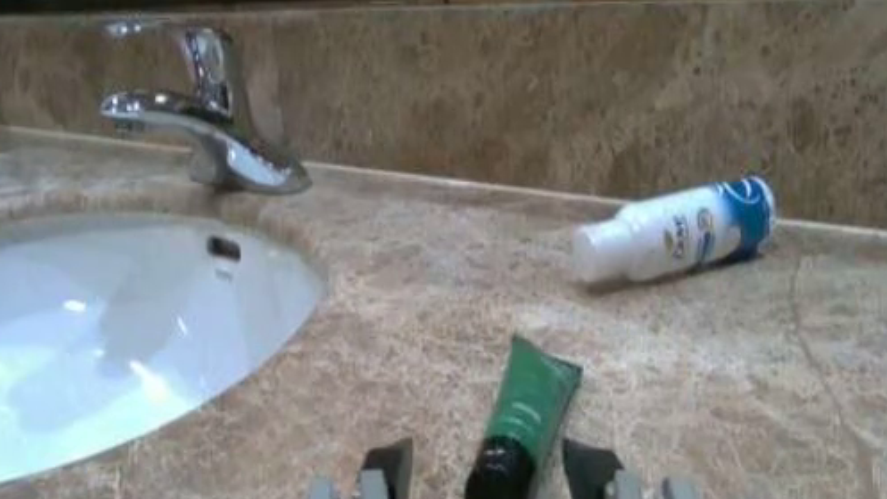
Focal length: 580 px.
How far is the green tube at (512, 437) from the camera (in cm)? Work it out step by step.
True size ≈ 2.6 cm
Edges: (487, 429), (550, 449)
Apparent size = √((550 − 487)² + (449 − 429)²) = 66 px
Distance from the camera = focal length × true size / apparent size = 580 × 2.6 / 66 = 22.8 cm
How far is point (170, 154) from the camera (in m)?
0.729
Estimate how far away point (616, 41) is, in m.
0.465
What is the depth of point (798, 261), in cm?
38.7
